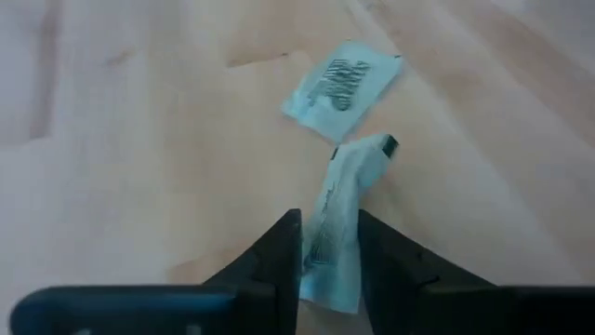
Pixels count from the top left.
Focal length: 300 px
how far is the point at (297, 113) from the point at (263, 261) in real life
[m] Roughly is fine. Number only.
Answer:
0.08
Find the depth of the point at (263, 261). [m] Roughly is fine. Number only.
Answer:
0.07
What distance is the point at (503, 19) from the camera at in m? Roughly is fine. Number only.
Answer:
0.17
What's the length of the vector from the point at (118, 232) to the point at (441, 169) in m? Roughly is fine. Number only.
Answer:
0.13
